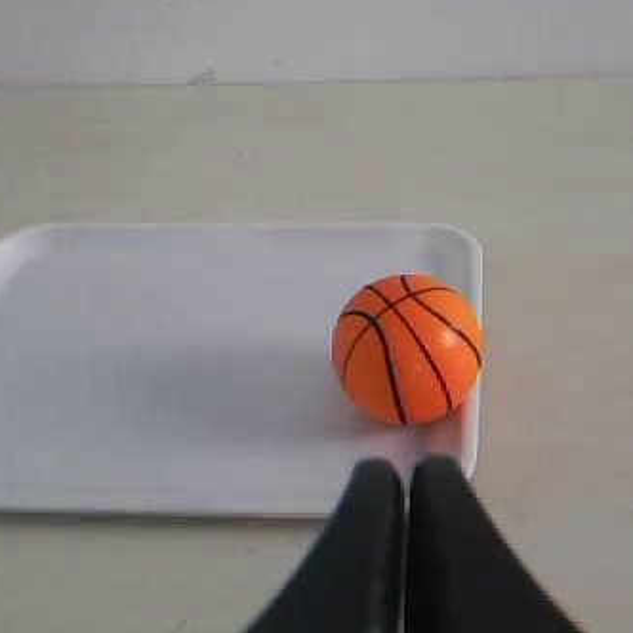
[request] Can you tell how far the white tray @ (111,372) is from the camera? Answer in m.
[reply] 0.426 metres
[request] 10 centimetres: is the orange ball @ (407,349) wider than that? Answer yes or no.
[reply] no
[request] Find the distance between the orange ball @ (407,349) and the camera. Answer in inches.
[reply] 13.7 inches
